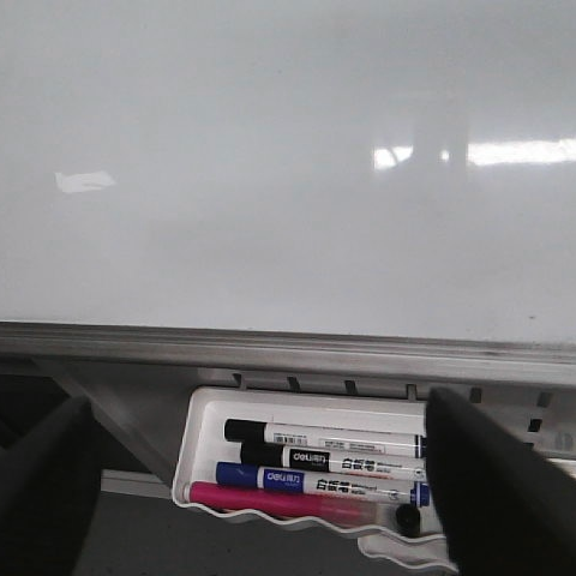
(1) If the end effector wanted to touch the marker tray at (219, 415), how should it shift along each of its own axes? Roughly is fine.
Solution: The gripper should go 3 centimetres left, 19 centimetres down and 28 centimetres forward.
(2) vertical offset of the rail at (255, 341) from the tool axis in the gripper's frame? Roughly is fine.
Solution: The up/down offset of the rail at (255, 341) from the tool axis, in the tool frame, is 6 centimetres down.
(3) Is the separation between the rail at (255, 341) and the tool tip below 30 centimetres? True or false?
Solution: True.
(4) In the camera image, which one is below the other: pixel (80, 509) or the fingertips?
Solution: In the camera image, pixel (80, 509) is below the fingertips.
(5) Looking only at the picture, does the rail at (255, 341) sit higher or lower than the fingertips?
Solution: The rail at (255, 341) is higher in the picture.
